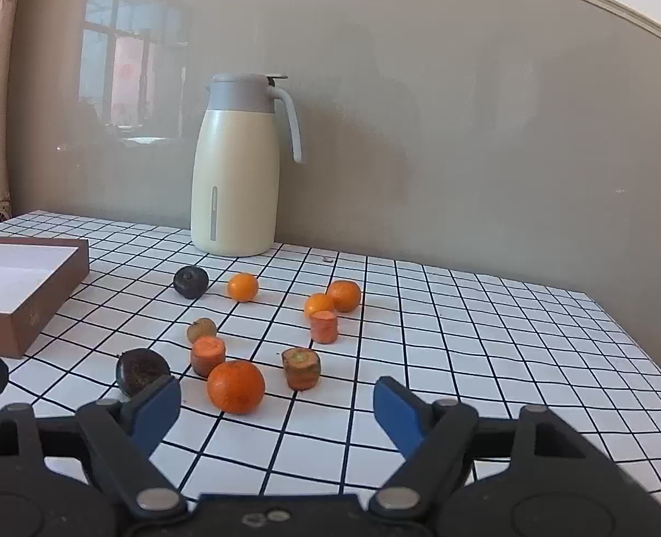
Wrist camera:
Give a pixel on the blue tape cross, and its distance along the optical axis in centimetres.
I can't see the blue tape cross here.
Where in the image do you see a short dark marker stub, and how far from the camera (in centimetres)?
I don't see any short dark marker stub in this image.
